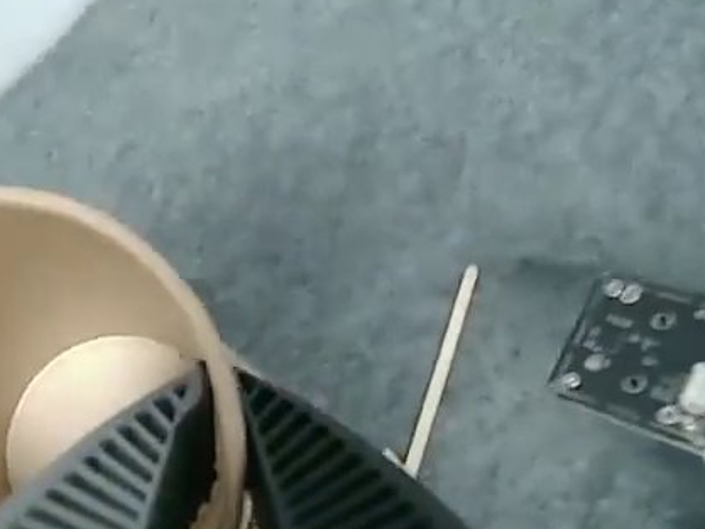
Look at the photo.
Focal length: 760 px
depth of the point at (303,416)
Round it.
4 inches
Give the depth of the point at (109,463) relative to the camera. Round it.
4 inches
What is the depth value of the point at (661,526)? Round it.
12 inches
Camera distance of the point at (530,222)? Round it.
14 inches
